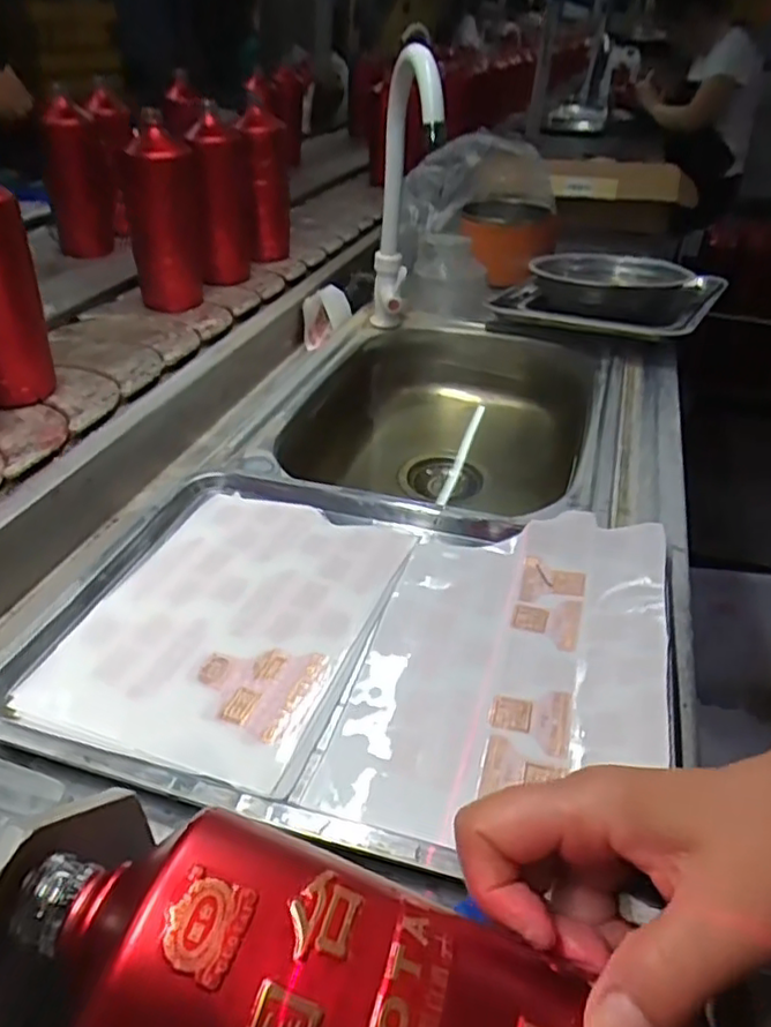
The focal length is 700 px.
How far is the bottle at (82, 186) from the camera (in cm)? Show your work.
Edges: (63, 94), (93, 259)
Actual size ≈ 23.6 cm
Size in the image = sqrt((93 - 63)^2 + (259 - 94)^2) = 168 px
Distance from the camera = focal length * actual size / size in the image = 700 * 23.6 / 168 = 98.3 cm
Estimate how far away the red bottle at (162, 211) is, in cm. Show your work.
Edges: (152, 109), (174, 312)
Actual size ≈ 24.3 cm
Size in the image = sqrt((174 - 152)^2 + (312 - 109)^2) = 204 px
Distance from the camera = focal length * actual size / size in the image = 700 * 24.3 / 204 = 83.4 cm
